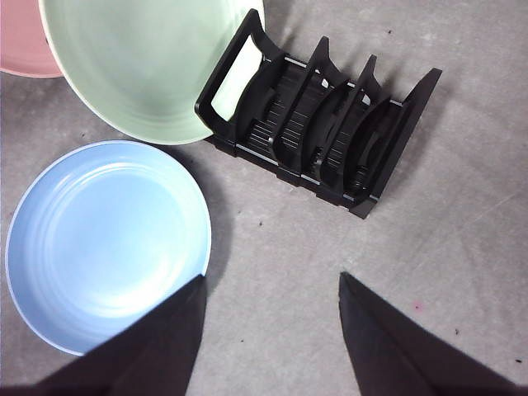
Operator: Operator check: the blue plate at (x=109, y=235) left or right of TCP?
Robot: Left, that's it.
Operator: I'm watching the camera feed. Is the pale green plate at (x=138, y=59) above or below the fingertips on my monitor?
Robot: In the photo, the pale green plate at (x=138, y=59) is above the fingertips.
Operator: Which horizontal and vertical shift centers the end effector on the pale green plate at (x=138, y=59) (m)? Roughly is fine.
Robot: Slide 0.11 m to the left and 0.07 m up.
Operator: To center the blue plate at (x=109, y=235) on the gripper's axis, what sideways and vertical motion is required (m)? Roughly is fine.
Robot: The alignment correction needed for the blue plate at (x=109, y=235) in the gripper's frame is 0.16 m to the left and 0.10 m down.
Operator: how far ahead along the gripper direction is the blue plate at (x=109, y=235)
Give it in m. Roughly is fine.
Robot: 0.22 m along the approach axis.
